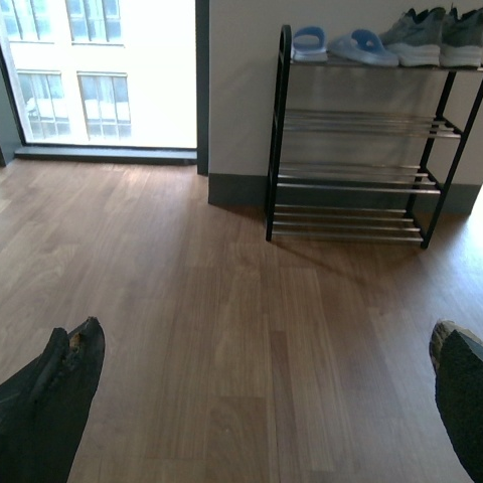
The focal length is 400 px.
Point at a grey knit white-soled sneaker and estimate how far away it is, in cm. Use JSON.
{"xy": [414, 37], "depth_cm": 88.3}
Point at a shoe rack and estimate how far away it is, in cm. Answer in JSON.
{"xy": [410, 181], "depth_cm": 120.7}
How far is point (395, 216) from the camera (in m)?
1.252
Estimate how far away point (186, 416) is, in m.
0.674
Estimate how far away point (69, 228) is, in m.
1.169
